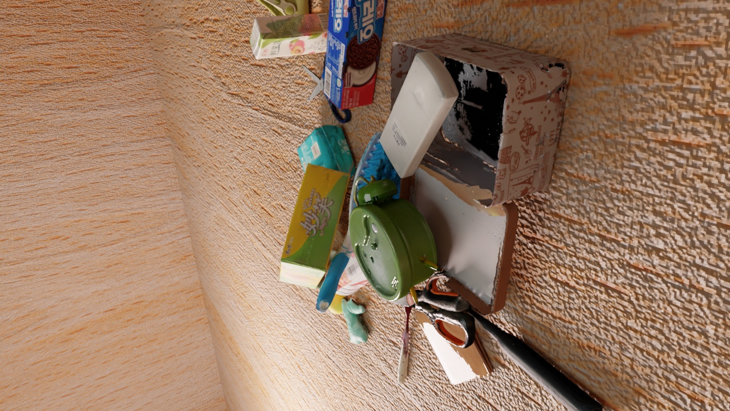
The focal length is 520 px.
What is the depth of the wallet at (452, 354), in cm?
70.6
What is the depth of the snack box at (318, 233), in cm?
84.9
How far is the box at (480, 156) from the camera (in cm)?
55.3
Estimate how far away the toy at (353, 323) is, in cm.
97.6
